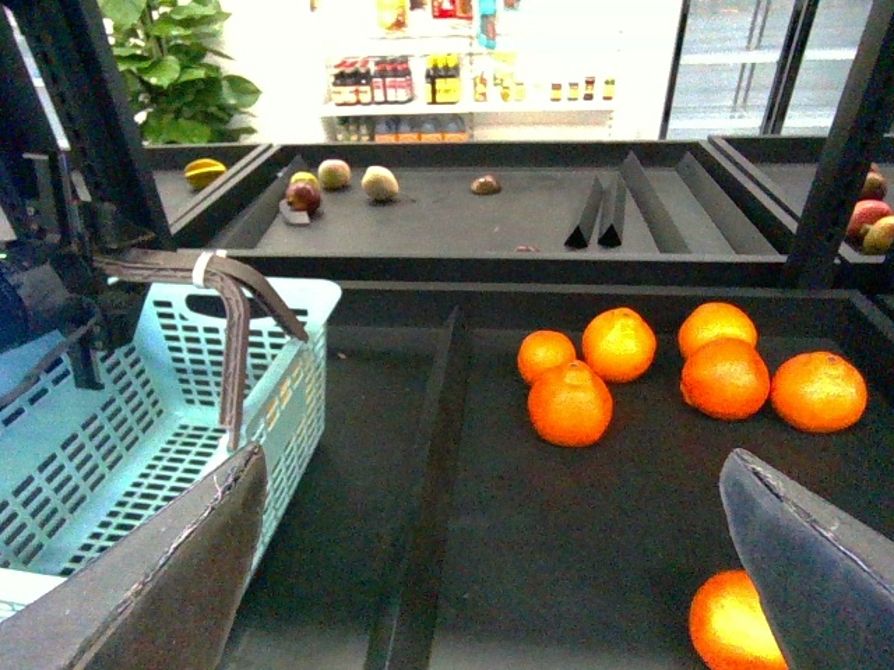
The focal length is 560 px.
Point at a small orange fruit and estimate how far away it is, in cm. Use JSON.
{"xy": [817, 391], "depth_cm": 61.6}
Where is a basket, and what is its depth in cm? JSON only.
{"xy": [94, 459], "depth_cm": 58.9}
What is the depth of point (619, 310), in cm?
75.1
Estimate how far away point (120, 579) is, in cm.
6.6
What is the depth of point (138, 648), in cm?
6.5
